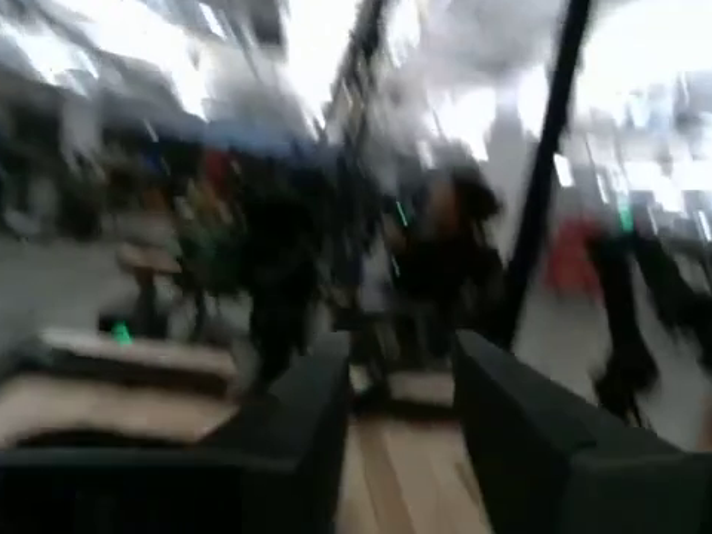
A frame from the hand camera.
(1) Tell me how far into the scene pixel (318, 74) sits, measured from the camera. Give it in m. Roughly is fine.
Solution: That's 4.60m.
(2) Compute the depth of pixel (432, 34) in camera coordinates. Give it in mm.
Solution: 4195mm or so.
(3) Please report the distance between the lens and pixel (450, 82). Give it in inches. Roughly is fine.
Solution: I'd say 168in.
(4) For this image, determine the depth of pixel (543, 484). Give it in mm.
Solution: The depth is 64mm.
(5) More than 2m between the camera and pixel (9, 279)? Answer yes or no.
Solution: Yes
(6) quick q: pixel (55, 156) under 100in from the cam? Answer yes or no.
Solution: No
